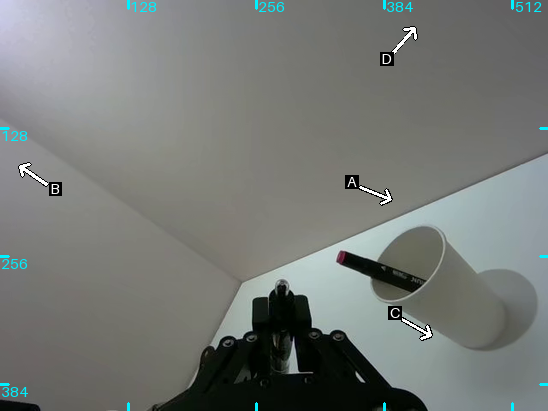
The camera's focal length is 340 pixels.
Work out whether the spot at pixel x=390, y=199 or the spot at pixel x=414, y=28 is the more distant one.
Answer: spot at pixel x=390, y=199
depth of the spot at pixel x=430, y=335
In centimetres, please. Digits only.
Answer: 39.7
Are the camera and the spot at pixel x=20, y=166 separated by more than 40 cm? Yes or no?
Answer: Yes.
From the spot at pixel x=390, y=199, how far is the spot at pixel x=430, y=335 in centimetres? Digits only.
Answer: 24.0
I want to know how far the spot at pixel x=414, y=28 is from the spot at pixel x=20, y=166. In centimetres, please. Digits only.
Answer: 94.8
